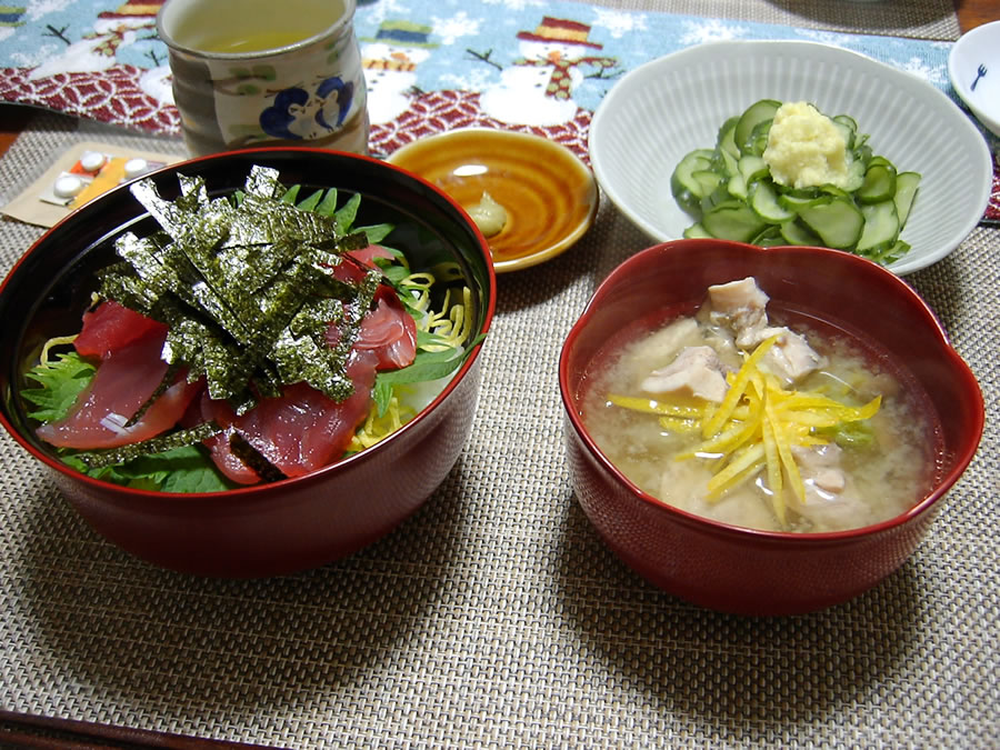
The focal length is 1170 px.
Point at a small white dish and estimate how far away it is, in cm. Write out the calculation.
Pixel: (790, 73)
Edge pixels: (597, 110), (987, 153)
Span in pixels = √((987 − 597)² + (153 − 110)²) = 392 px
Physical span ≈ 16.1 cm
Distance = focal length × physical span ÷ span in pixels = 1170 × 16.1 ÷ 392 = 48.1 cm
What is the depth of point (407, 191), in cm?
38.1
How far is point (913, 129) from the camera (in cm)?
47.3
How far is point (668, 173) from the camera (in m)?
0.482
